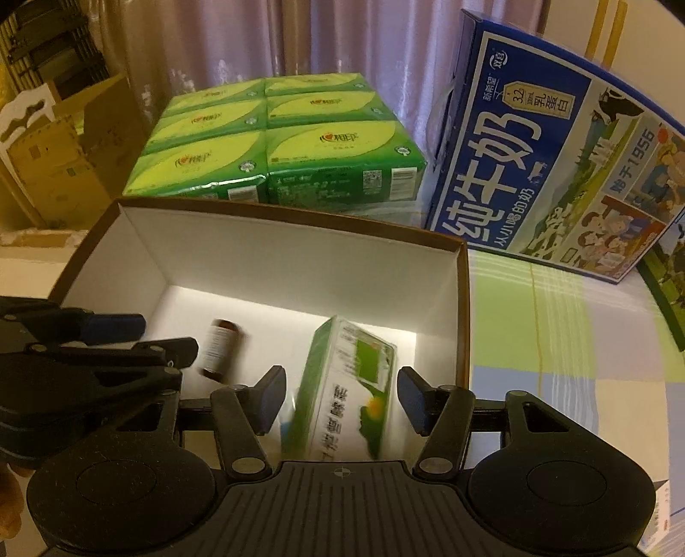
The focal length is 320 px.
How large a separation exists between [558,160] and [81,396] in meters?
0.33

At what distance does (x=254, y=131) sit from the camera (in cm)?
26.2

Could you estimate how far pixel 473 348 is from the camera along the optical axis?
26.2 centimetres

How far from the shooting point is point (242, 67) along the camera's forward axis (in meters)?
0.99

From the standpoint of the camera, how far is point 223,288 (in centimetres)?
26.7

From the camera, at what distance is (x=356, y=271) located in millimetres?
210

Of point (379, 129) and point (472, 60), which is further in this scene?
point (379, 129)

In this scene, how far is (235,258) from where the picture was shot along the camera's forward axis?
0.23 meters

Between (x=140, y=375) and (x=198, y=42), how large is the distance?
4.534 feet

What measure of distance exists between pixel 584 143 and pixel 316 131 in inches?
9.28

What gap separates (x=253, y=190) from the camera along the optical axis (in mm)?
232

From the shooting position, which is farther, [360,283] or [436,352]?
[360,283]

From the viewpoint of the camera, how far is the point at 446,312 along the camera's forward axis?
0.602 ft

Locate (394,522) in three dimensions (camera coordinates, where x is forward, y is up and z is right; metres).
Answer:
(0.043, -0.037, 0.009)

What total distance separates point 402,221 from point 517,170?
117mm

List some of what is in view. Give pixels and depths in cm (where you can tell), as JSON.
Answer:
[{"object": "checked tablecloth", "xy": [556, 343], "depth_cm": 26.4}, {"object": "white box", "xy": [278, 253], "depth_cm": 21.0}, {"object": "green medicine carton", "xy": [351, 393]}, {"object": "brown bottle", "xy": [218, 349], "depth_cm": 24.6}]

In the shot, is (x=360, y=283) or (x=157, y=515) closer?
(x=157, y=515)

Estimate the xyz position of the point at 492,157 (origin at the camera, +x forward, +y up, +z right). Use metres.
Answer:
(0.222, 0.113, 0.122)
